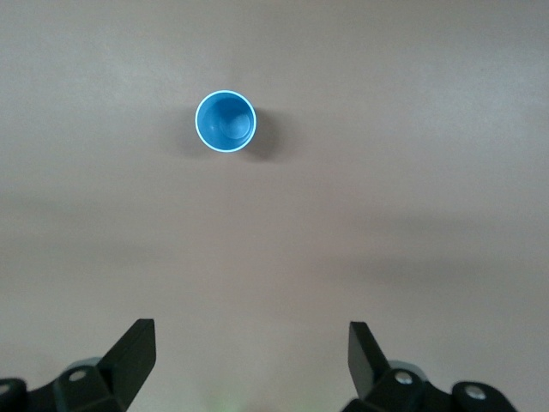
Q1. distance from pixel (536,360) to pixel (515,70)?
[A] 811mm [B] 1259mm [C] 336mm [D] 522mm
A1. [D]

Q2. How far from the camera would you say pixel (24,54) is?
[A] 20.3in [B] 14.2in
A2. [A]

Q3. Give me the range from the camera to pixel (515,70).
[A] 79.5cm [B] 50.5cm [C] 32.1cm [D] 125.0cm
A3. [B]

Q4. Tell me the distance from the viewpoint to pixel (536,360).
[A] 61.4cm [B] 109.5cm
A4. [A]

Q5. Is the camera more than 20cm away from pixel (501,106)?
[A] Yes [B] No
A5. [A]

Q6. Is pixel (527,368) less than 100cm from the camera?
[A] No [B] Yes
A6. [B]

